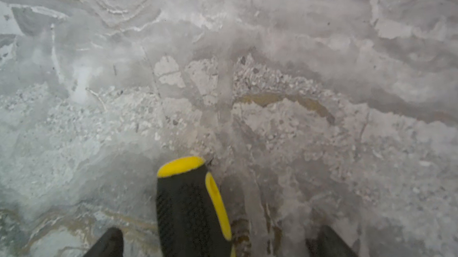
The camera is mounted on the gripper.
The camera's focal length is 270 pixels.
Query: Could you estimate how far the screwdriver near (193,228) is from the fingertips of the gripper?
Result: Something like 13 millimetres.
